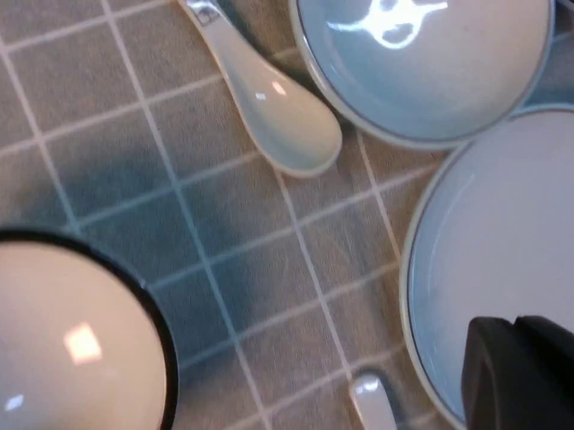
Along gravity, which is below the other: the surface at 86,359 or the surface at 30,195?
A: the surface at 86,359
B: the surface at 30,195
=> B
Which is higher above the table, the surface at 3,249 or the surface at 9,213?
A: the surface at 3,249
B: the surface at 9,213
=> A
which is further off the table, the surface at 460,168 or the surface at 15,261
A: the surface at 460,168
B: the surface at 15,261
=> B
